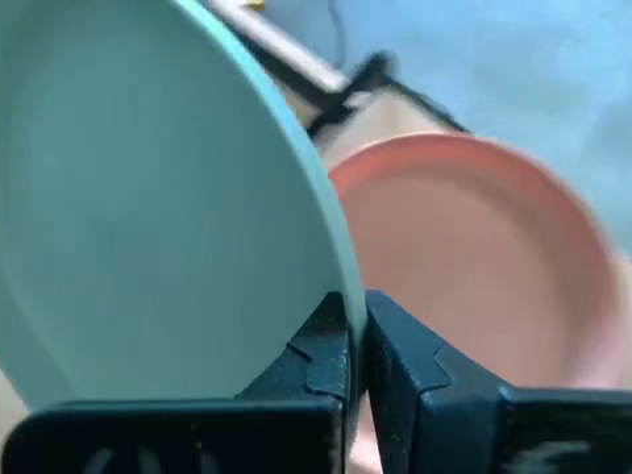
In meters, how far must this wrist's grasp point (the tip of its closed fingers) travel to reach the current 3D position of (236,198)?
0.045

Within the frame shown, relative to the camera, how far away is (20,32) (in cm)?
13.8

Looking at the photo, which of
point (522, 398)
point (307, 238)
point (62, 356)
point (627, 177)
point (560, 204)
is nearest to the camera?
point (522, 398)

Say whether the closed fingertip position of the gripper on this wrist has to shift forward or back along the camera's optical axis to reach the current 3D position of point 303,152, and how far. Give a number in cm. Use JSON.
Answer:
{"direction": "back", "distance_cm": 2.4}

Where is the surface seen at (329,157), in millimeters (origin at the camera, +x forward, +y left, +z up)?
(272, -9, 51)

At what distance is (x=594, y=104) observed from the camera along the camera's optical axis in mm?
1277

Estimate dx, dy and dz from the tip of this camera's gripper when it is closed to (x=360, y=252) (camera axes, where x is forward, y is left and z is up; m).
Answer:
(0.148, -0.016, 0.010)

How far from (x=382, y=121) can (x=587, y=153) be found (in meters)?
1.250

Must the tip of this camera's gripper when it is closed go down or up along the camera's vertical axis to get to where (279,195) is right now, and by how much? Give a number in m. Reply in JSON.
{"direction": "up", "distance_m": 0.029}

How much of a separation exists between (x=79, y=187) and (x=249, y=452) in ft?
0.500

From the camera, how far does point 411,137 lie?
247 millimetres

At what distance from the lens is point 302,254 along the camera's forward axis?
4.30 inches

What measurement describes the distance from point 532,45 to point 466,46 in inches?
7.92

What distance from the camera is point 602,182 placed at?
48.32 inches

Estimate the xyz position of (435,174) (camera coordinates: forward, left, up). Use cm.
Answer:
(25.8, -7.2, 3.8)

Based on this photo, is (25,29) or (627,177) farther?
(627,177)

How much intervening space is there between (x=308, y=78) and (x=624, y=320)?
34.0cm

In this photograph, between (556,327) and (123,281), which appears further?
(556,327)

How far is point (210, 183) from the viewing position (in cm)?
12.4

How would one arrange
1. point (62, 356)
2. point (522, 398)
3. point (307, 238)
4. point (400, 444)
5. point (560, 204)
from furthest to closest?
1. point (560, 204)
2. point (62, 356)
3. point (307, 238)
4. point (400, 444)
5. point (522, 398)

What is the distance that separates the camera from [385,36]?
1.424 m

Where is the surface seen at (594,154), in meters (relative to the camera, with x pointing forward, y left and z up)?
(1.247, -0.819, 0.242)

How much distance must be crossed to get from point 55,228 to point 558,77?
4.945ft

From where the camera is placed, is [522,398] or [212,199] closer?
[522,398]

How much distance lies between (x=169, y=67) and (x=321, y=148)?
16.3cm

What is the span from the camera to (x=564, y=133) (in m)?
1.271

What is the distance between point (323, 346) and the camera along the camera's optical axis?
0.074m
